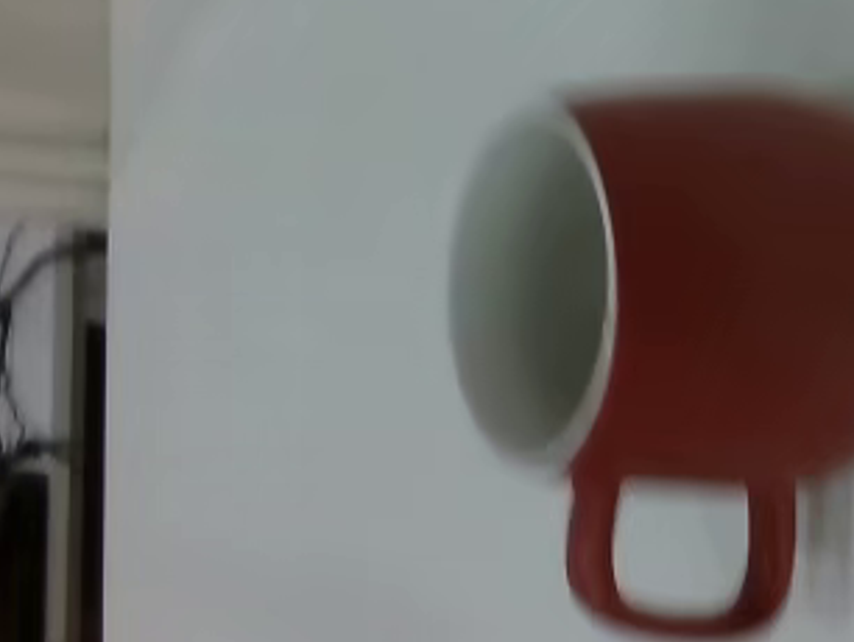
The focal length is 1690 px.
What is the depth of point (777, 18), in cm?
43.8
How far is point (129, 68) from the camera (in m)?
0.929
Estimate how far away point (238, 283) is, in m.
0.778
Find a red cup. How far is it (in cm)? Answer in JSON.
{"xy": [696, 277], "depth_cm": 34.1}
